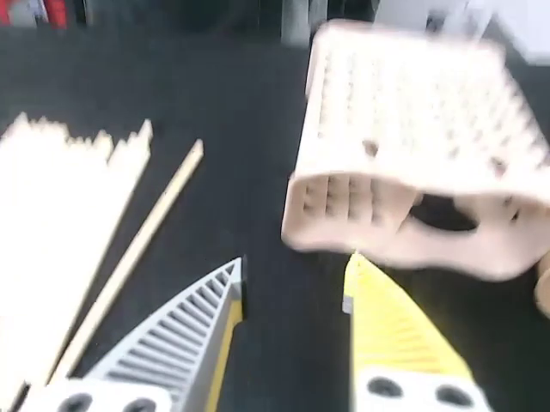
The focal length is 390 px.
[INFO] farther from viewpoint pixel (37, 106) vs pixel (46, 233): Pixel (37, 106).
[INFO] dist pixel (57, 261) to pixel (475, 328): 25 centimeters.
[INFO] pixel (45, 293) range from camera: 22 centimeters.
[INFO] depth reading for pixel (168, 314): 10 centimeters.
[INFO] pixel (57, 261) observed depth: 23 centimeters.
